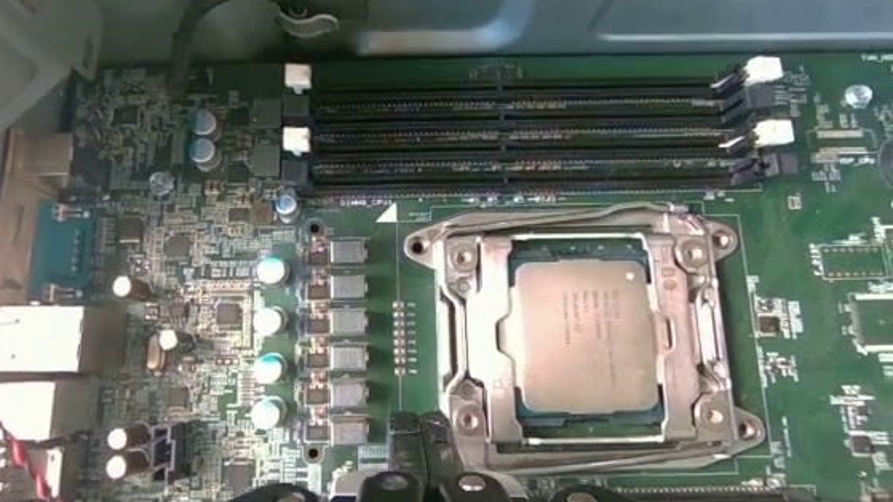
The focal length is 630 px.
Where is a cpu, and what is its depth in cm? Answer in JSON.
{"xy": [574, 344], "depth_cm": 18.2}
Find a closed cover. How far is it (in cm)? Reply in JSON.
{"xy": [702, 283], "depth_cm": 18.8}
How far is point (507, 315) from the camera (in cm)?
18.5
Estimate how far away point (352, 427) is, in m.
0.178
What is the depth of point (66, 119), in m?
0.203
